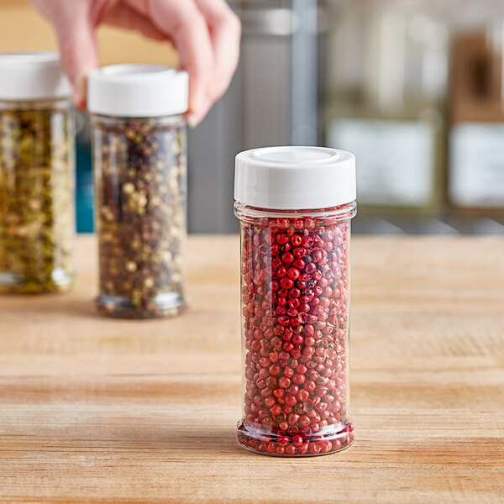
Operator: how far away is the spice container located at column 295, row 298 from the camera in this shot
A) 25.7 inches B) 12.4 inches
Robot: A) 25.7 inches
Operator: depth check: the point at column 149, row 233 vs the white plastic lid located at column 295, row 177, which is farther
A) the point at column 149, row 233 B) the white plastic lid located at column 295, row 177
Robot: A) the point at column 149, row 233
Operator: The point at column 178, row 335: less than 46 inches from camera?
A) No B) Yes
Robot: B) Yes
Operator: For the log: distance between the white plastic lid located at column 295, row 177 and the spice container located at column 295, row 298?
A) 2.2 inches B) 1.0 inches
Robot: A) 2.2 inches
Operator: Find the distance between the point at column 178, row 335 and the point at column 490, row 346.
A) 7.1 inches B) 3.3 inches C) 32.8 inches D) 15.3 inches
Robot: A) 7.1 inches
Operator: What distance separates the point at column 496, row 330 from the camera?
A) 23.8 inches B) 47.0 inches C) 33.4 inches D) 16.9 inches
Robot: C) 33.4 inches
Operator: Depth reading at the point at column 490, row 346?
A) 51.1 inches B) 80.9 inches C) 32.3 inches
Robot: C) 32.3 inches
